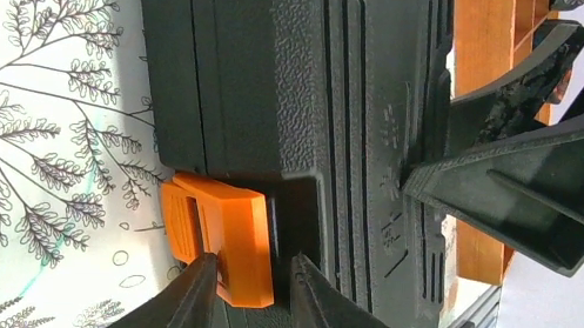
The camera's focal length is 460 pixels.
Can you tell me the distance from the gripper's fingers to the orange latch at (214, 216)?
~0.8 in

